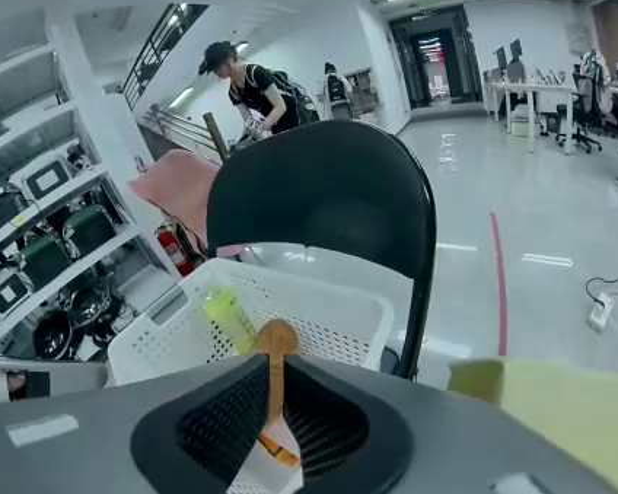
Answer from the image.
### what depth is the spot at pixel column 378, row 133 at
Roughly 0.25m.

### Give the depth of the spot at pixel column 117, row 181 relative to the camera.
Approximately 1.19m.

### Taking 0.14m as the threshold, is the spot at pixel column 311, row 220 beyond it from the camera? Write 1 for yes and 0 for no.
1

